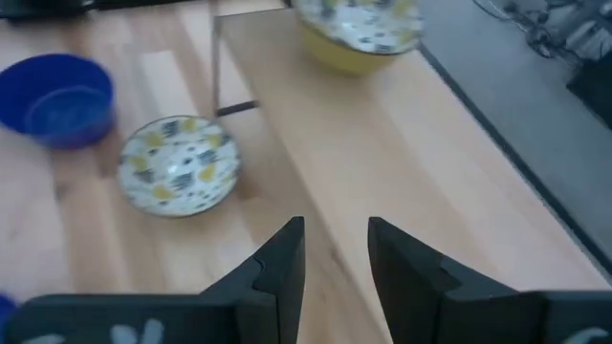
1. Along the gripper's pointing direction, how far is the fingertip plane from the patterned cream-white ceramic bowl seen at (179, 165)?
24.8 centimetres.
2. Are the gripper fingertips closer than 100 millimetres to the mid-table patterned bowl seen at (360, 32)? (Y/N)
N.
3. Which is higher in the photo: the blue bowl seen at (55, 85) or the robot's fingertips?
The blue bowl seen at (55, 85).
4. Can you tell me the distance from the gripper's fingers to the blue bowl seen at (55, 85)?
43.7 centimetres.
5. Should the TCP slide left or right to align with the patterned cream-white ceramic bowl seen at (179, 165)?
Left.
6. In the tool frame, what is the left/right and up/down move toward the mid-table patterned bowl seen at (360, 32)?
3.7 centimetres to the right; 7.7 centimetres up.
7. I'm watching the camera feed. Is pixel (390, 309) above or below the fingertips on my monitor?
Below.
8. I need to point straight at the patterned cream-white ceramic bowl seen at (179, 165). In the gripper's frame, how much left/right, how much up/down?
16.2 centimetres to the left; 6.3 centimetres down.
